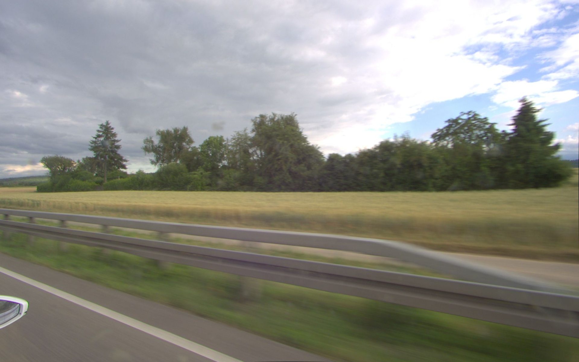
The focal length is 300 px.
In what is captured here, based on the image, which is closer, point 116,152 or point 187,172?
point 187,172

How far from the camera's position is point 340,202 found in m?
20.3

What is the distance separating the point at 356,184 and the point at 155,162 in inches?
2270

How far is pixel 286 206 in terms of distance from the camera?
1740 cm

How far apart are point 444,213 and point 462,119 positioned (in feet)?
138

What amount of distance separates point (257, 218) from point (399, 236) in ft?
25.0

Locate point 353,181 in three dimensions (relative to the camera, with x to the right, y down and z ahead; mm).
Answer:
(7770, -576, 36327)

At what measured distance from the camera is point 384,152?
34.7 meters

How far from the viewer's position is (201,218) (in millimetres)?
18242

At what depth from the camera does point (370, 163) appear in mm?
35791

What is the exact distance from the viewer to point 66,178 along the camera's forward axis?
2969 inches

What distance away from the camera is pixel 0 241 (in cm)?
842

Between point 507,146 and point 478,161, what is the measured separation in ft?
9.37

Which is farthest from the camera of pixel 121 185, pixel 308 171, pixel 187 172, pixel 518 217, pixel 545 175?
pixel 121 185

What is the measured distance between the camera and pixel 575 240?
9300mm

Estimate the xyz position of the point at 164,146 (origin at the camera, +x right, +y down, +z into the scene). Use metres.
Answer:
(-32.07, -9.83, 75.70)

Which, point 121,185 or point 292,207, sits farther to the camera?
point 121,185

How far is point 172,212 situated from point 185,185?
1358 inches

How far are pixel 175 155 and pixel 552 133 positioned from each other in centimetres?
7053

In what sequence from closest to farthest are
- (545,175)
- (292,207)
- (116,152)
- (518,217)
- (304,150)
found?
(518,217)
(292,207)
(545,175)
(304,150)
(116,152)

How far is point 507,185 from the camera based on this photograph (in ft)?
97.0

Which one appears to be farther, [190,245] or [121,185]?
[121,185]

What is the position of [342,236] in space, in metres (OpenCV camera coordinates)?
(2.20, 2.02, 12.36)
